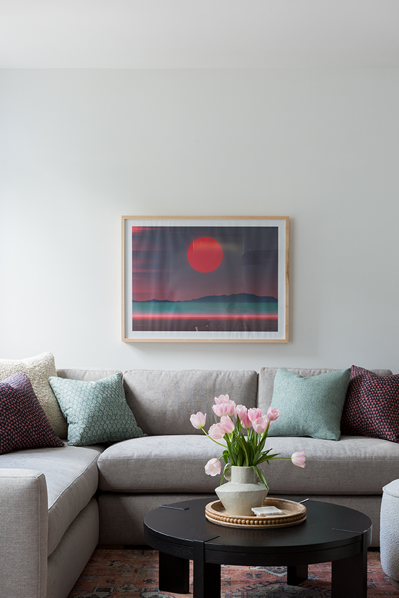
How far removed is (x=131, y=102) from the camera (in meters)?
4.71

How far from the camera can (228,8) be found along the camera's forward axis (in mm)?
3781

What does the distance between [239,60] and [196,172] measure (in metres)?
0.75

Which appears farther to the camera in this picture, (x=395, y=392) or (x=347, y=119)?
(x=347, y=119)

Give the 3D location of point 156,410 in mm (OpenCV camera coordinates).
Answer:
(-256, 664, 4109)

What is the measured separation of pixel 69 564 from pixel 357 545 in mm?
1125

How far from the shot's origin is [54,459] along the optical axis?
322 cm

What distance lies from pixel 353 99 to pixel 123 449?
276 cm

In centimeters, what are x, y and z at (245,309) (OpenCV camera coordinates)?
(31, 7, 459)

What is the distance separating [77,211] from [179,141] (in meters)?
0.82

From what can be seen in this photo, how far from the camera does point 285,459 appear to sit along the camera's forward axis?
3.49 m

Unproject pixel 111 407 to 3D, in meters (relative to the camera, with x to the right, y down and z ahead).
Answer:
(-0.49, 0.61, 3.88)

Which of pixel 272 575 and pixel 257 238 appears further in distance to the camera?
pixel 257 238

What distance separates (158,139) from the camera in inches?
185

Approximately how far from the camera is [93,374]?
13.9 feet

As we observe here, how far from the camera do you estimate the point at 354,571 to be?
2.48m

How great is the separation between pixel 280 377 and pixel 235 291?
0.78 m

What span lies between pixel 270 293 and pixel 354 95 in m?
1.43

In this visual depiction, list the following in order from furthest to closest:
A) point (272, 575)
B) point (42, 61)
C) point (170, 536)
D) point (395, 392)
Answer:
point (42, 61) > point (395, 392) > point (272, 575) > point (170, 536)

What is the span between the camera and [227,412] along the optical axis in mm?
2540

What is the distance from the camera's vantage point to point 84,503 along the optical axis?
3075mm

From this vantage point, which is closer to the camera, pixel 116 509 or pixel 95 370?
pixel 116 509

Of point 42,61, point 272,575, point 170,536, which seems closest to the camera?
point 170,536
